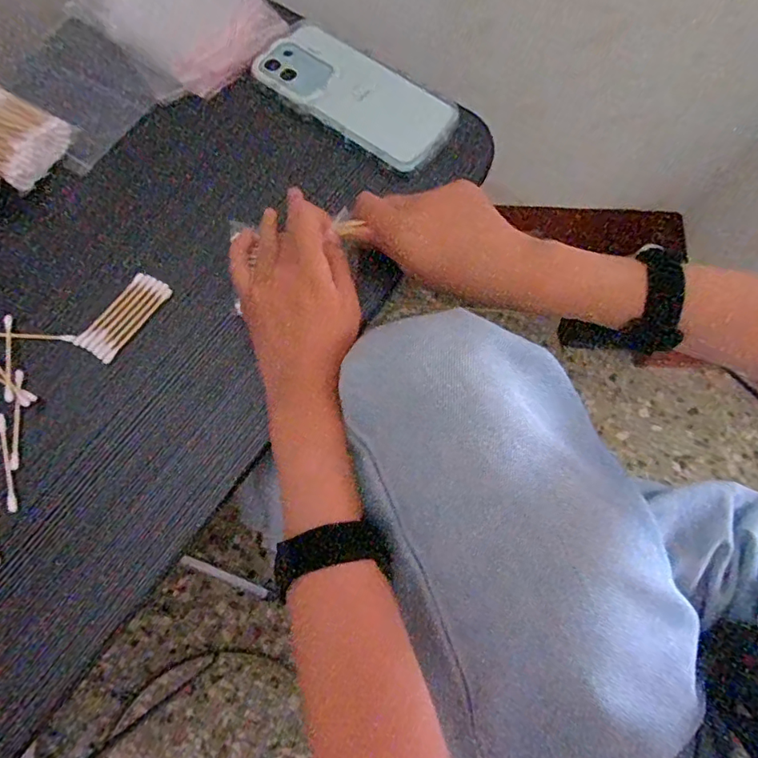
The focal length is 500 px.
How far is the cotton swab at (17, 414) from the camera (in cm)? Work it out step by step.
Edge pixels: (18, 369), (15, 471)
Actual size across the view ≈ 7.0 cm
Size in the image = sqrt((18 - 15)^2 + (471 - 369)^2) = 102 px
Depth = focal length * actual size / size in the image = 500 * 7.0 / 102 = 34.3 cm
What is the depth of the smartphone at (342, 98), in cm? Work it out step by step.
Edge pixels: (268, 48), (442, 148)
Actual size across the view ≈ 16.4 cm
Size in the image = sqrt((442 - 268)^2 + (148 - 48)^2) = 201 px
Depth = focal length * actual size / size in the image = 500 * 16.4 / 201 = 40.8 cm
